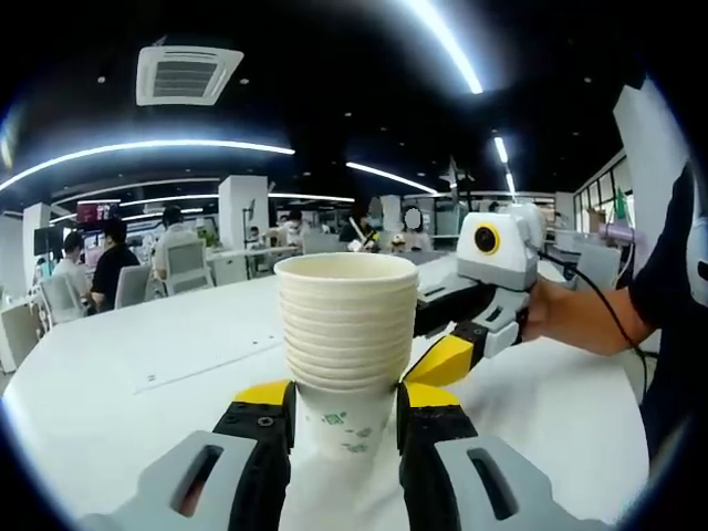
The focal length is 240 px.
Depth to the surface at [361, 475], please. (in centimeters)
The range from the camera to the surface at [361, 475] is 13.8 centimeters.

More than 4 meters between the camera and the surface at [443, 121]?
no

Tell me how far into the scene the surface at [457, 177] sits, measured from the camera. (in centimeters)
The surface at [457, 177] sits 169.9 centimeters from the camera.

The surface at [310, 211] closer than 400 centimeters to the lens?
no

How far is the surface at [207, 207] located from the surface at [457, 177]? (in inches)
The surface at [207, 207] and the surface at [457, 177] are 237.3 inches apart.

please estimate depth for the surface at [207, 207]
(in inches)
The z-distance from the camera to the surface at [207, 207] is 207.5 inches.

